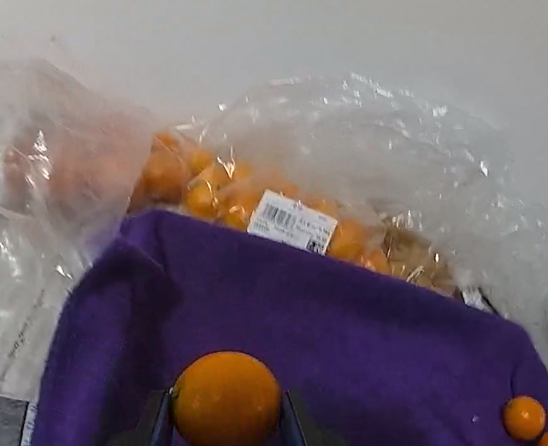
more distant: the surface at <277, 211> or the surface at <179, 99>: The surface at <179, 99>.
estimated depth of the surface at <33, 57>: 29.6 centimetres.
nearer item, the surface at <18, 120> vs the surface at <365, 20>: The surface at <18, 120>.
the surface at <487, 233> ↔ the surface at <277, 211> distance: 21.8 centimetres.
distance camera to the surface at <487, 233>: 34.4 centimetres.
the surface at <414, 102> distance to camera: 31.6 centimetres.
